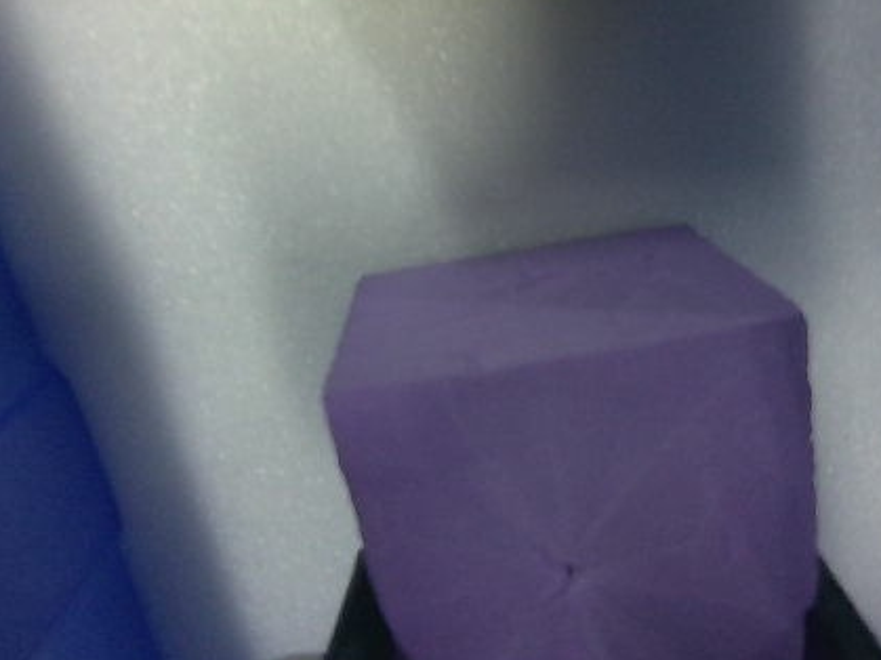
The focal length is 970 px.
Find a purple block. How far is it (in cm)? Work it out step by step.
Pixel: (570, 423)
Opposite edges: (357, 505), (812, 482)
Size in the image = sqrt((812 - 357)^2 + (505 - 482)^2) = 456 px
True size ≈ 5.8 cm
Distance from the camera = focal length * true size / size in the image = 970 * 5.8 / 456 = 12.3 cm
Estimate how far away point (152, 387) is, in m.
0.190
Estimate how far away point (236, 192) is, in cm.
18.2
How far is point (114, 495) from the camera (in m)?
0.195
